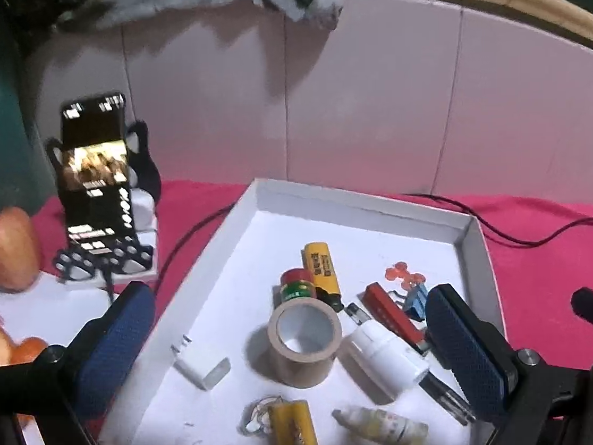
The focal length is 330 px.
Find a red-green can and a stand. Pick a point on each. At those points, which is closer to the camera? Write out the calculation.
Red-green can: pixel (296, 284), depth ~ 25.6 cm
Stand: pixel (149, 176), depth ~ 32.7 cm
Comparison: 25.6 < 32.7
Closer: red-green can
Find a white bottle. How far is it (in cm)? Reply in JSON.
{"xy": [387, 360], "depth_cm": 19.3}
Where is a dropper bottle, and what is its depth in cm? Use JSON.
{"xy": [381, 426], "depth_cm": 16.6}
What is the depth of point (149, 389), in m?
0.192
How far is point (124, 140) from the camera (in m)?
0.283
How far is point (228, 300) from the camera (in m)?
0.275
